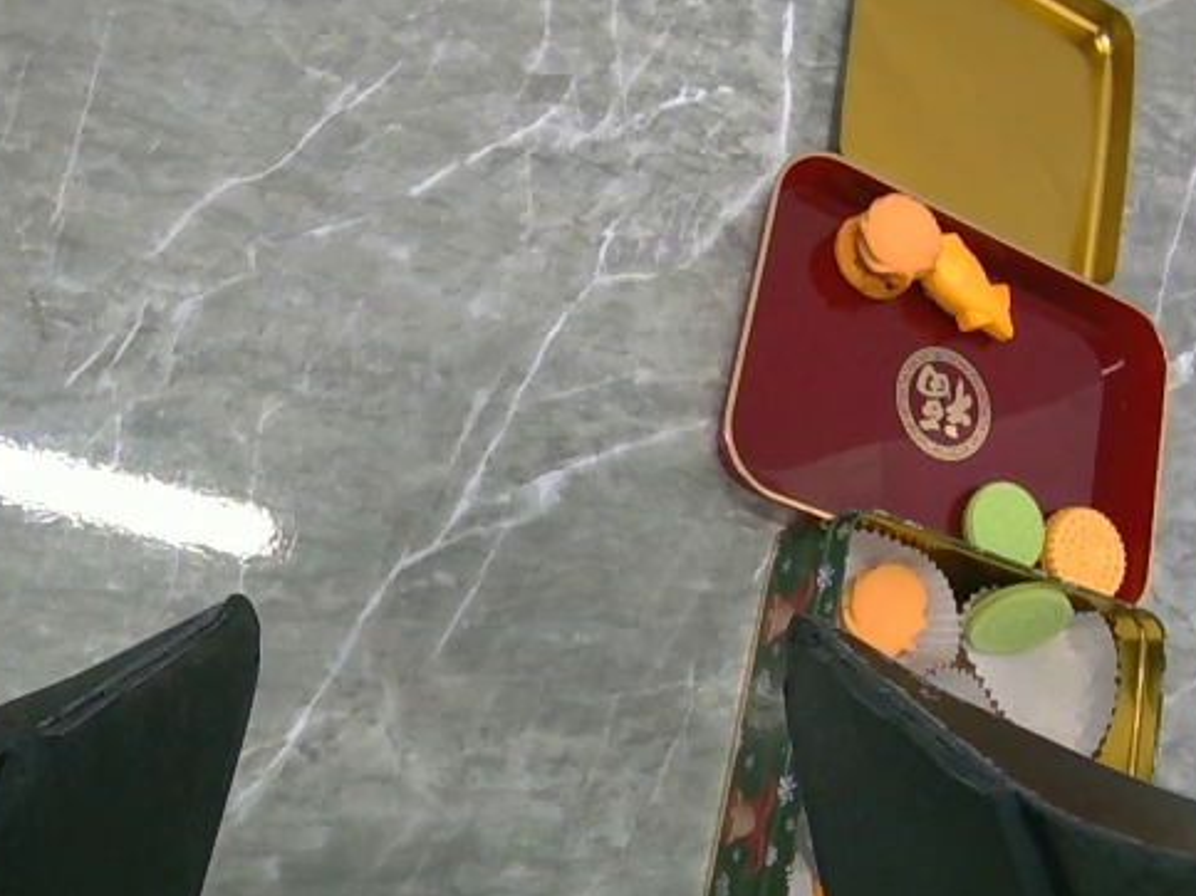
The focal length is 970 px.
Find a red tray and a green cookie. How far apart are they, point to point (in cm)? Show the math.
Red tray: pixel (858, 399), depth ≈ 44.5 cm
Green cookie: pixel (1018, 622), depth ≈ 42.2 cm
Gap across the image ≈ 11.9 cm
Depth gap = 44.5 - 42.2 = 2.3 cm
Distance = √(gap across the image² + depth gap²) = √(11.9² + 2.3²) = 12.1 cm
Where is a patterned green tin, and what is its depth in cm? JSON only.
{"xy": [758, 783], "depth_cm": 37.1}
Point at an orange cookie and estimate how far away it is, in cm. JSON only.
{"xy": [887, 607], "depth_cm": 41.0}
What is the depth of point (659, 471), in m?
0.408
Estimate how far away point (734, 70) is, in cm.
45.4
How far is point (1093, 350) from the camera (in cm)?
50.1
